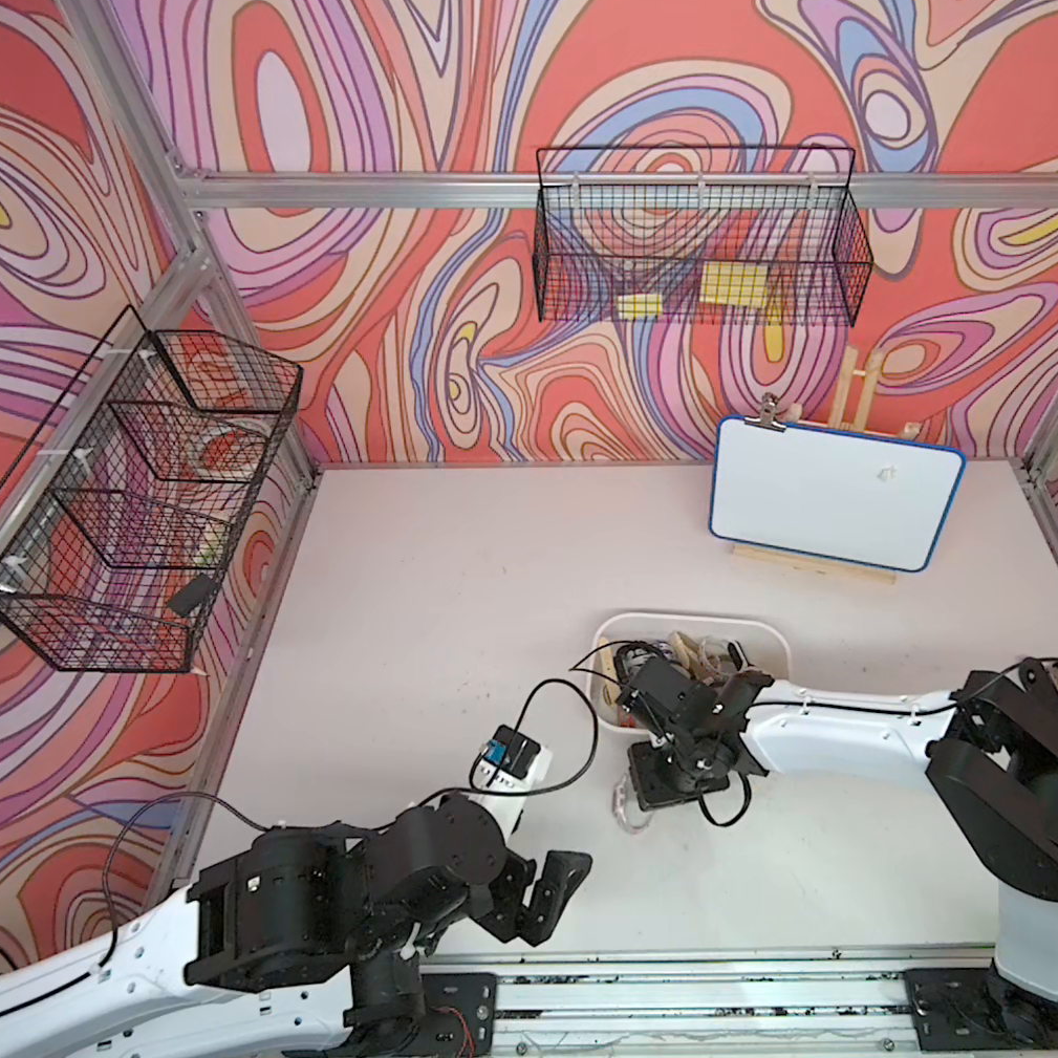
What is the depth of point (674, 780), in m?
0.776
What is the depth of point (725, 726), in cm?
64.6
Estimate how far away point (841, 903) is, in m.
0.831
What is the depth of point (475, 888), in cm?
47.5
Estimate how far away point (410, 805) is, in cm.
48.3
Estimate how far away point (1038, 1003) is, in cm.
64.2
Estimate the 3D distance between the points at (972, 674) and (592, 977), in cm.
51.6
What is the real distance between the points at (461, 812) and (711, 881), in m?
0.435
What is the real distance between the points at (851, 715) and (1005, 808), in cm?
12.4
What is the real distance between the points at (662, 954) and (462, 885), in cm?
42.0
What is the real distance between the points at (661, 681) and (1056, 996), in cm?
40.8
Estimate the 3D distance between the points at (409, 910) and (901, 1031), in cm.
53.1
